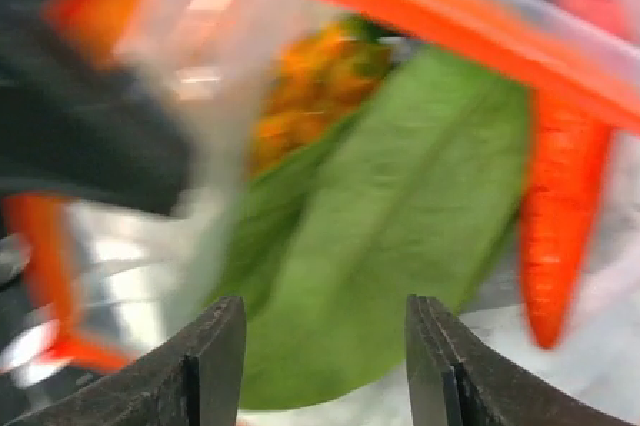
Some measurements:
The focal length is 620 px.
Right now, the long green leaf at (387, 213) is 8.1 centimetres from the gripper tips.
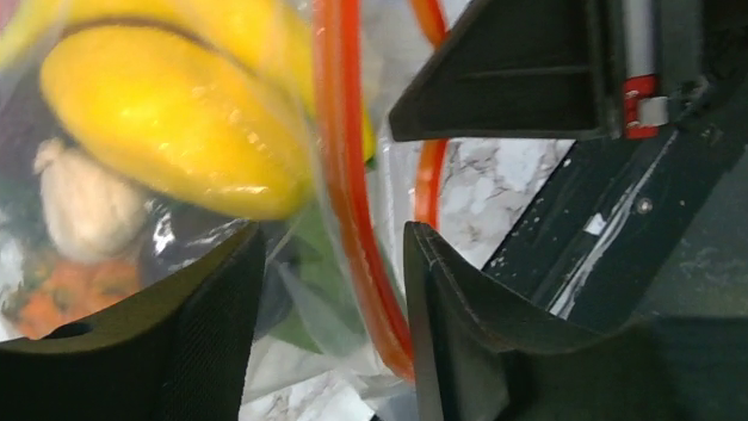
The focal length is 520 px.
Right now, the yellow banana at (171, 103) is 10.4 centimetres from the gripper tips.
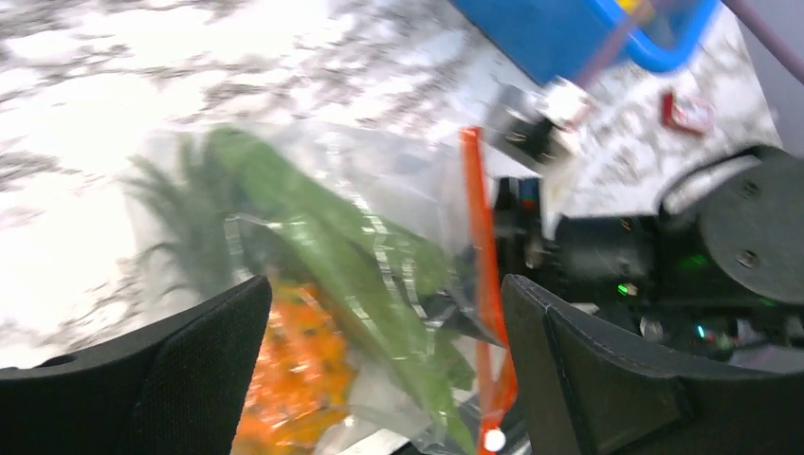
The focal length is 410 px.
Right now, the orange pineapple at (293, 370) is 10.9 centimetres from the gripper tips.
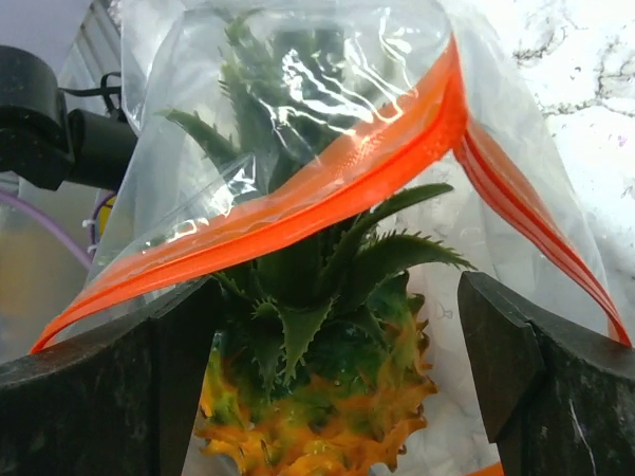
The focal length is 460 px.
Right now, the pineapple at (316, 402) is 3.7 centimetres from the gripper tips.
